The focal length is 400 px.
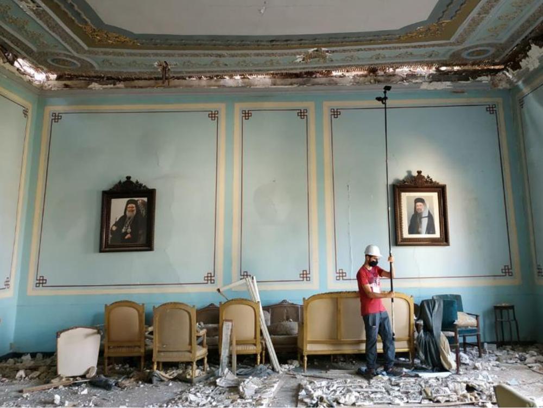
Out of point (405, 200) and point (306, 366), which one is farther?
point (405, 200)

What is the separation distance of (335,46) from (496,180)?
2.81m

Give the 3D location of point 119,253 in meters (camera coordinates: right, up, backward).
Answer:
(-1.98, -0.64, -5.25)

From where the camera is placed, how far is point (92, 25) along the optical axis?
435 cm

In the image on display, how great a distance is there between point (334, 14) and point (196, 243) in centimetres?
316

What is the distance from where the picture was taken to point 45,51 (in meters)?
4.85

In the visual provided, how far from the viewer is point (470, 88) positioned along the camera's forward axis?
559 centimetres

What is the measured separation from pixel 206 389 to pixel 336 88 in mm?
4049

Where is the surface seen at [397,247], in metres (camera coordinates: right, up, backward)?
(1.64, -0.56, -5.27)

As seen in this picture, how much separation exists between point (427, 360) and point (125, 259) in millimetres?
3760

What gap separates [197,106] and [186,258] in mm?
2076

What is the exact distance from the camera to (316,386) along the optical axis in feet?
12.2

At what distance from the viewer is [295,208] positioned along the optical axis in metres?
5.37

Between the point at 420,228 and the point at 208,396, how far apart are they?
3.35m

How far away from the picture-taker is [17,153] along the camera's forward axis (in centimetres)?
520

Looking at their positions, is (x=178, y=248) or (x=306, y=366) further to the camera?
(x=178, y=248)

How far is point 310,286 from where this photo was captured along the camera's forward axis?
5207mm

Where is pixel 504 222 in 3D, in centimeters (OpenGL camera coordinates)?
(308, -25, -534)

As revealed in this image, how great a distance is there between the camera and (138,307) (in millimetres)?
4367

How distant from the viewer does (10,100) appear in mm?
5098

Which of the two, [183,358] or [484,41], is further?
[484,41]
